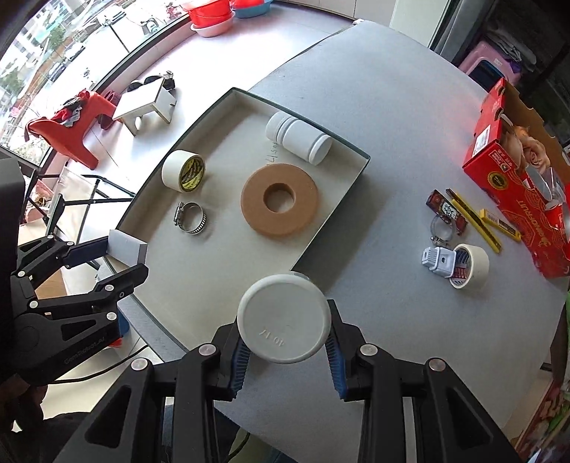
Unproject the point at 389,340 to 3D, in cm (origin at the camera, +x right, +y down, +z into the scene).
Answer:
(11.6, 11.9, 21.5)

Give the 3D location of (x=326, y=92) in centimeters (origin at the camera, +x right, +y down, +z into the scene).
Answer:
(5.8, -20.1, 28.4)

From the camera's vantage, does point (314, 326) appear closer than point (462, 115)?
Yes

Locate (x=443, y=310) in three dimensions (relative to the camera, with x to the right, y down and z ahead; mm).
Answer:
(190, 91, 216)

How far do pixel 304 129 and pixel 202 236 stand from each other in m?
0.160

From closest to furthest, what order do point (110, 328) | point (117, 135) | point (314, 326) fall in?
point (314, 326), point (110, 328), point (117, 135)

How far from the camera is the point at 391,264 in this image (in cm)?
23.2

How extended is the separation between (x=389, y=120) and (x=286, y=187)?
0.182m

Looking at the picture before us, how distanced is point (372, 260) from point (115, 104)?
4.962ft

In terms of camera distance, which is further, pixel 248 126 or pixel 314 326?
pixel 248 126

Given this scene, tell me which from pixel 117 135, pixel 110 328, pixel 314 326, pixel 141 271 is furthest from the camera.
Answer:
pixel 117 135

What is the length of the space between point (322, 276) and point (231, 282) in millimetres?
97

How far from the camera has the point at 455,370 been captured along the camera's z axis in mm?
196

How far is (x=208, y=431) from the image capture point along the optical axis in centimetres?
3.8

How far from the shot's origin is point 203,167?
253 millimetres

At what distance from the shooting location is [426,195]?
0.804 ft

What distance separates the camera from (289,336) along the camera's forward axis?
0.238 ft

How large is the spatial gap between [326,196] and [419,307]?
0.545ft

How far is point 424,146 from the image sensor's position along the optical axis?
259 mm

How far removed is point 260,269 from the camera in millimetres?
237

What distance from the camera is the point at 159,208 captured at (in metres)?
0.260

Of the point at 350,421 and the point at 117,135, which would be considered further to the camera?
the point at 117,135

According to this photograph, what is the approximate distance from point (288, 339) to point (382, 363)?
33 millimetres
